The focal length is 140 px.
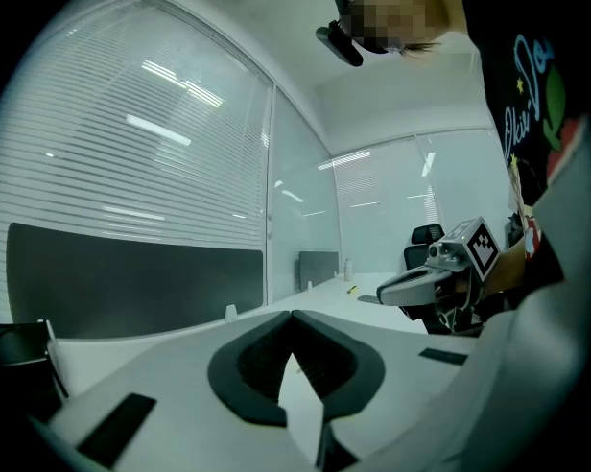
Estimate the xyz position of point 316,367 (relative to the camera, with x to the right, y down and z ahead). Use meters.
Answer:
(0.013, 0.082, 0.071)

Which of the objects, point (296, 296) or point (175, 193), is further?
point (296, 296)

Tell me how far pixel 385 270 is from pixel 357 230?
1.769 feet

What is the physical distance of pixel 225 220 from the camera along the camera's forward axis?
1.635ft

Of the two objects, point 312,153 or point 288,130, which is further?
point 312,153

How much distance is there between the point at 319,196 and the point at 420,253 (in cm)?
113.7

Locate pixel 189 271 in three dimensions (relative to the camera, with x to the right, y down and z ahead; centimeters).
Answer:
(-29.6, 10.2, 34.4)

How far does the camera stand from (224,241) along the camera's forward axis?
48.8cm

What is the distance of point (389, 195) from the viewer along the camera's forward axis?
1452 millimetres

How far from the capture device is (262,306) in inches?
22.37

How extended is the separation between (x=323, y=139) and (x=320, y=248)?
4.742 feet

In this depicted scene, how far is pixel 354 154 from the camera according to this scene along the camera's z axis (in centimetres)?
169.4

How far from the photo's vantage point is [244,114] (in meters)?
0.597

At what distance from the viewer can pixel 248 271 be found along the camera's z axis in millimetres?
522

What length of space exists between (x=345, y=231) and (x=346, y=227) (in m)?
0.048

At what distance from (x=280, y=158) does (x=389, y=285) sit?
0.885 meters

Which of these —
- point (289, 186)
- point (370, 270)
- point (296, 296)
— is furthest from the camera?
point (370, 270)

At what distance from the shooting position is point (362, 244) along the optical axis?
1.575 m

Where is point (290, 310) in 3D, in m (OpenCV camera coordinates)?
(-0.021, 0.303, 0.549)

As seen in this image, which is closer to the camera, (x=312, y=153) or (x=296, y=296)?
(x=296, y=296)

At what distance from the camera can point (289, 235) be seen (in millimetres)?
822

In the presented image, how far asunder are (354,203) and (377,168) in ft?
1.746

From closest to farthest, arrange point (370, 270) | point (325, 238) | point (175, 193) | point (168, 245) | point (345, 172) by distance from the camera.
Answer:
point (168, 245), point (175, 193), point (325, 238), point (370, 270), point (345, 172)
